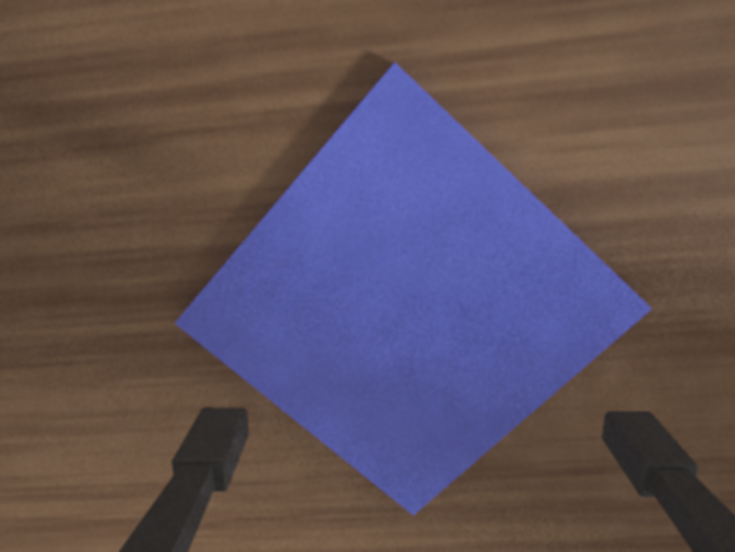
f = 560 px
Q1. what is distance between the tile at (409, 298) and the spot at (549, 519)
A1. about 9 centimetres

Q2. Which is farther away in this picture, the spot at (549, 519) or the spot at (217, 35)?
A2. the spot at (549, 519)

Q3. Camera-to-tile at (409, 298) range?
A3. about 17 centimetres

Q4. Estimate how far from the lens the spot at (375, 243) is.
A4. about 16 centimetres

